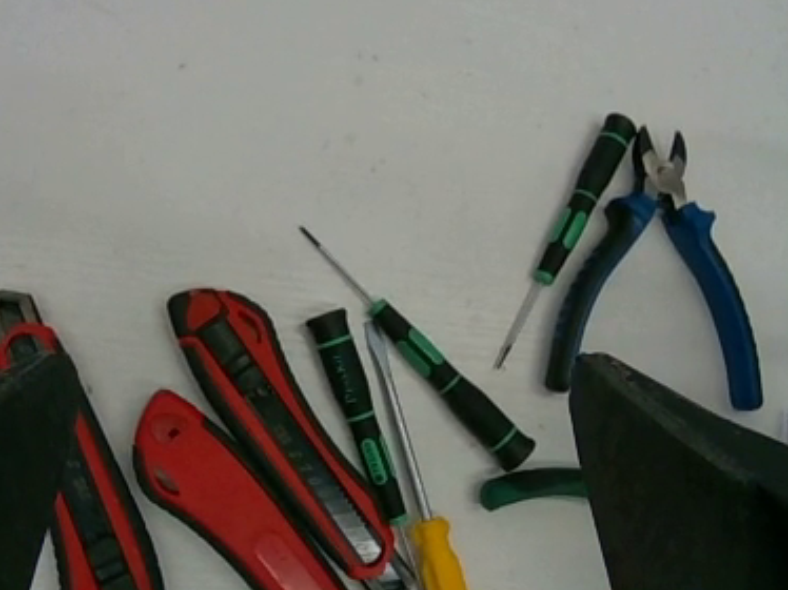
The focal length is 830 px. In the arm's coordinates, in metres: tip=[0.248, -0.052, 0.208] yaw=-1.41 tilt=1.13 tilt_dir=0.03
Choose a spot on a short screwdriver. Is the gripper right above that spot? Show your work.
Short screwdriver: at (584, 194)
Where the gripper would land: (216, 427)
Offset right in the image: about 0.178 m
Offset up in the image: about 0.114 m
Image right, in the arm's axes = (cos(yaw), sin(yaw)) = (cos(-1.41), sin(-1.41)) = (0.160, -0.987)
Image up, in the arm's axes = (-sin(yaw), cos(yaw)) = (0.987, 0.160)
Move = offset right * image right + offset up * image up = 0.178 * (0.160, -0.987) + 0.114 * (0.987, 0.160) = (0.141, -0.157) m
Goal = tip + move = (0.248, -0.052) + (0.141, -0.157) = (0.389, -0.209) m
Length of the move = sqrt(0.141^2 + (-0.157)^2) = 0.211 m
Lined up (within 0.02 m)? 0.211 >= 0.02, so no
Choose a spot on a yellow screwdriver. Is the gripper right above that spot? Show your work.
Yellow screwdriver: at (443, 584)
Where the gripper would land: (216, 427)
Offset right in the image: about 0.098 m
Offset up in the image: about -0.065 m
Image right, in the arm's axes = (cos(yaw), sin(yaw)) = (cos(-1.41), sin(-1.41)) = (0.160, -0.987)
Image up, in the arm's axes = (-sin(yaw), cos(yaw)) = (0.987, 0.160)
Move = offset right * image right + offset up * image up = 0.098 * (0.160, -0.987) + (-0.065) * (0.987, 0.160) = (-0.048, -0.107) m
Goal = tip + move = (0.248, -0.052) + (-0.048, -0.107) = (0.200, -0.159) m
Length of the move = sqrt((-0.048)^2 + (-0.107)^2) = 0.117 m
Lined up (within 0.02 m)? 0.117 >= 0.02, so no
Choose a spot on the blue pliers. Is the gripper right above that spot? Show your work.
Blue pliers: at (702, 253)
Where the gripper would land: (216, 427)
Offset right in the image: about 0.238 m
Offset up in the image: about 0.086 m
Image right, in the arm's axes = (cos(yaw), sin(yaw)) = (cos(-1.41), sin(-1.41)) = (0.160, -0.987)
Image up, in the arm's axes = (-sin(yaw), cos(yaw)) = (0.987, 0.160)
Move = offset right * image right + offset up * image up = 0.238 * (0.160, -0.987) + 0.086 * (0.987, 0.160) = (0.123, -0.221) m
Goal = tip + move = (0.248, -0.052) + (0.123, -0.221) = (0.371, -0.273) m
Length of the move = sqrt(0.123^2 + (-0.221)^2) = 0.253 m
Lined up (within 0.02 m)? 0.253 >= 0.02, so no
